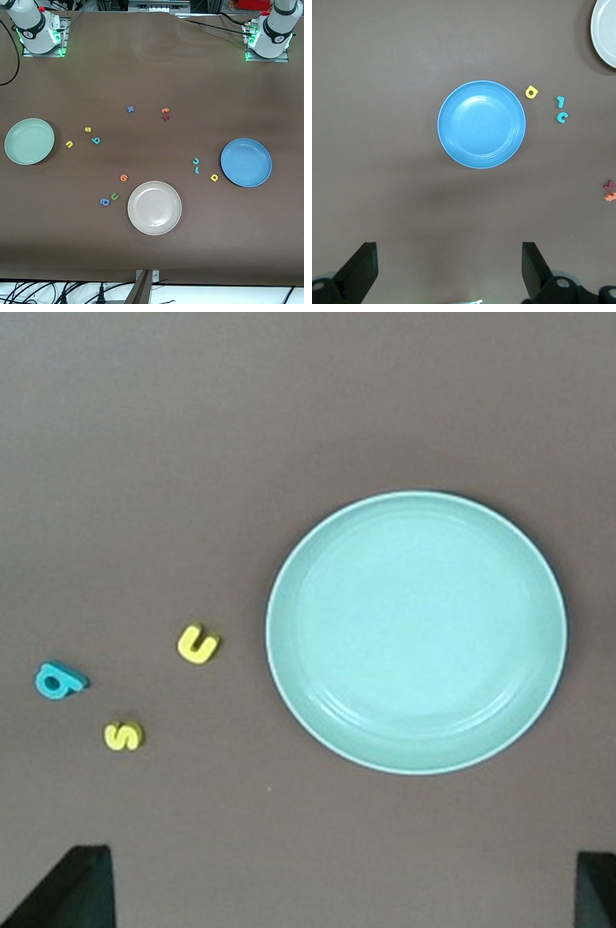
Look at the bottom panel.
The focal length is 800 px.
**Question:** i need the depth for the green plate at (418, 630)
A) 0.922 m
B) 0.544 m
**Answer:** B

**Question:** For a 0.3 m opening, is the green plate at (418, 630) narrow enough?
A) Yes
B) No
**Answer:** A

